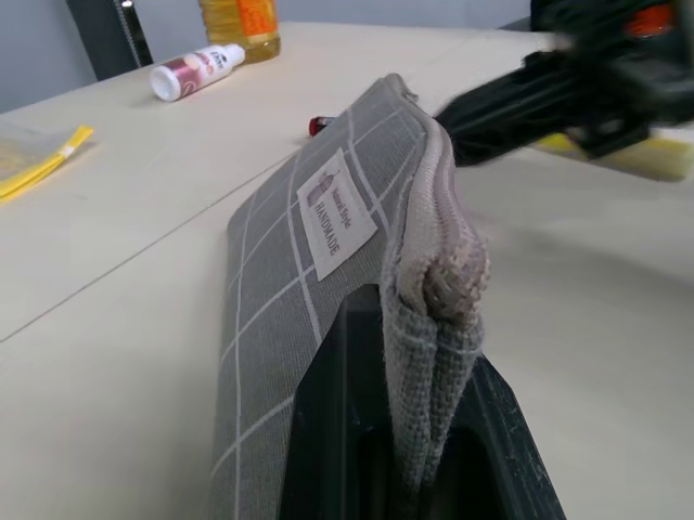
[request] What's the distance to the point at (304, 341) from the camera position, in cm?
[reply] 12.7cm
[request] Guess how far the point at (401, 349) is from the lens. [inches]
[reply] 2.3in
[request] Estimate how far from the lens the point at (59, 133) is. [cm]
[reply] 43.8cm
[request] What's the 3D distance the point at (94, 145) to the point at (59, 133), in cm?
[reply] 6.6cm
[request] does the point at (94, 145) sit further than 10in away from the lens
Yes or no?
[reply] Yes
